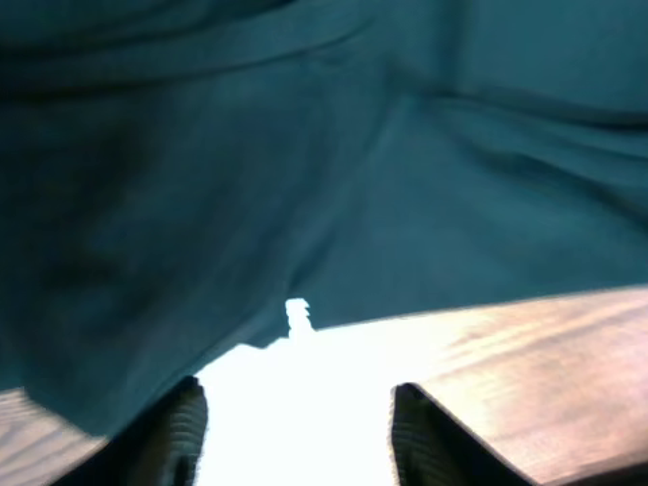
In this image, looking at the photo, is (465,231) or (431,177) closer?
(431,177)

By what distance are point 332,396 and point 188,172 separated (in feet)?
0.535

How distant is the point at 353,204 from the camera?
0.206 meters

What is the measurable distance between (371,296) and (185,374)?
0.106 meters

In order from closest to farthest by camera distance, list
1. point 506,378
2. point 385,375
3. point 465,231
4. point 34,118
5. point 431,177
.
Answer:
point 34,118 < point 431,177 < point 465,231 < point 385,375 < point 506,378

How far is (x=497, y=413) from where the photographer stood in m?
0.322

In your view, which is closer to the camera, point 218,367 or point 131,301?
point 131,301

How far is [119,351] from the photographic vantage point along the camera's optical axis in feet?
0.681

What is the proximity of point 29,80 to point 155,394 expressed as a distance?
157 millimetres

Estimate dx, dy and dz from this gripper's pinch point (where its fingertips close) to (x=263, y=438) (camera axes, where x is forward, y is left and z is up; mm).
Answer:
(174, 32, -87)

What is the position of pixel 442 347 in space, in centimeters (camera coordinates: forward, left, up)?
(27.1, -7.2, -6.4)

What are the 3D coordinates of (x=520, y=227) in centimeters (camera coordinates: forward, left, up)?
(24.1, -10.5, 0.8)

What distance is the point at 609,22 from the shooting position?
0.651ft

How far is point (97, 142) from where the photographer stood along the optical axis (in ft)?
0.533

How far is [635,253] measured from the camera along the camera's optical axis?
27.5 cm

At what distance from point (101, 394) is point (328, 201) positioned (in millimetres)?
148

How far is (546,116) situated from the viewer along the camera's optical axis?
0.700 ft

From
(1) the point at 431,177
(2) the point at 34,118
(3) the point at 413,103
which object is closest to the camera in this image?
(2) the point at 34,118

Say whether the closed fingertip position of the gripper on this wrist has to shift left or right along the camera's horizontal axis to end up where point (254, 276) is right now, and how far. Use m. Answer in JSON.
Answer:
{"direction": "left", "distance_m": 0.028}

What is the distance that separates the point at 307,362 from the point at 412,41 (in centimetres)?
17.1

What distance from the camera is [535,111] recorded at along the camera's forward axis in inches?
8.28

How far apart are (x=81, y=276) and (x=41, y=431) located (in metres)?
0.099

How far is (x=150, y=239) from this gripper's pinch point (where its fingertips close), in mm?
122

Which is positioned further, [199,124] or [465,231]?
[465,231]

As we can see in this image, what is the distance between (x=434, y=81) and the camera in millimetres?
189

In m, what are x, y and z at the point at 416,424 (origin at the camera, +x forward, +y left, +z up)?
(0.077, -0.016, -0.032)

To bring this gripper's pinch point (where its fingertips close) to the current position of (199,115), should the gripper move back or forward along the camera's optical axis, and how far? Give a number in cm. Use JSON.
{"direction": "forward", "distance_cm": 7.4}
